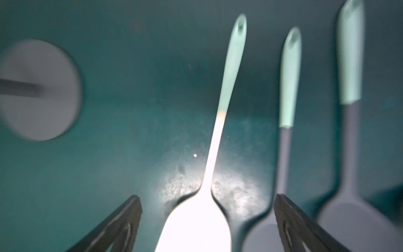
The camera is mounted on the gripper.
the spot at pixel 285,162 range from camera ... 18.8 cm
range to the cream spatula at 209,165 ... 20.2 cm
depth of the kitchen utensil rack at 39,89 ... 21.7 cm
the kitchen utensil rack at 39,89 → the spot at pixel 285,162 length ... 37.6 cm
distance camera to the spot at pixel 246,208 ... 20.1 cm
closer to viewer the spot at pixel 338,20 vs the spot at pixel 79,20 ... the spot at pixel 338,20
